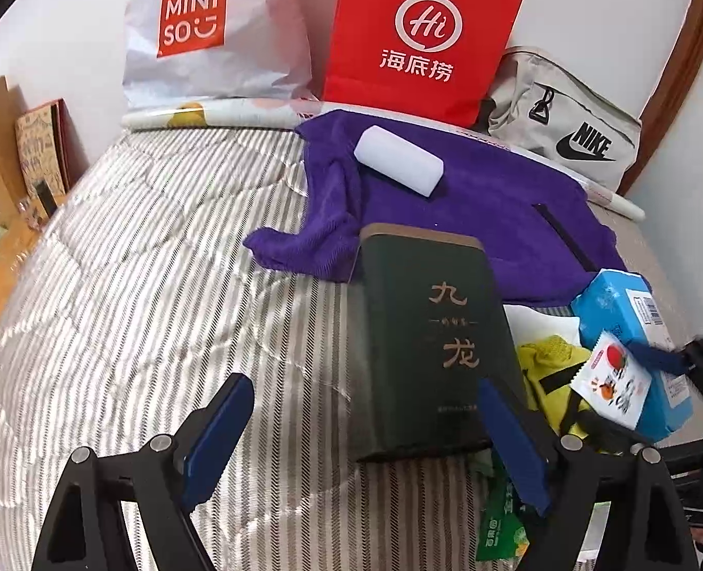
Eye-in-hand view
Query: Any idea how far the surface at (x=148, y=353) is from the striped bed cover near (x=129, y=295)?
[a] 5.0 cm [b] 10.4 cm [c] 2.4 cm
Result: [a]
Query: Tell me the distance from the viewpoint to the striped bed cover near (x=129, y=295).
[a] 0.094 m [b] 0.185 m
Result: [b]
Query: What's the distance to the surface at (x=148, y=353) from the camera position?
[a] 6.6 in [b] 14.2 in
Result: [a]
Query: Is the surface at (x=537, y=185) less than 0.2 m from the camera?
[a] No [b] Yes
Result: [a]
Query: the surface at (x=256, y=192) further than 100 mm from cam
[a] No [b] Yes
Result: [b]
